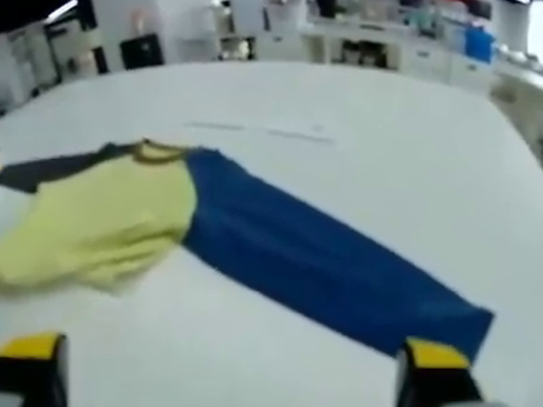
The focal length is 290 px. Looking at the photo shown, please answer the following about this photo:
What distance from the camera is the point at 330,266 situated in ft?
0.864

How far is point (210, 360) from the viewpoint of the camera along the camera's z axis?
19.4 centimetres

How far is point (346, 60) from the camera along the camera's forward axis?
171.31 inches

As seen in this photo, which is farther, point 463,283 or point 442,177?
point 442,177

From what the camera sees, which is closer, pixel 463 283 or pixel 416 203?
pixel 463 283

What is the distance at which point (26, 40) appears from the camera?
3585mm

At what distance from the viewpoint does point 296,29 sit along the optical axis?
209.9 centimetres

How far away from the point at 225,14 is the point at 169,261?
2.779 meters

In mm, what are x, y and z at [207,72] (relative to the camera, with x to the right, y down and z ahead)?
(-220, -485, 969)

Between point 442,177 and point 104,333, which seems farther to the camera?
point 442,177

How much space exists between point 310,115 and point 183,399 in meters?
0.525

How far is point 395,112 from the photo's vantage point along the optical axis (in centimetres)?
57.1

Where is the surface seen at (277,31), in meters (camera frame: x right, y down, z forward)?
(0.095, -1.466, 2.159)

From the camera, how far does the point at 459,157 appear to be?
1.383 ft

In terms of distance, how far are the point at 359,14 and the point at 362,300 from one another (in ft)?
20.209

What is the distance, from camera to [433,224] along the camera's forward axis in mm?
303

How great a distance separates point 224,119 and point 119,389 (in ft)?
1.672
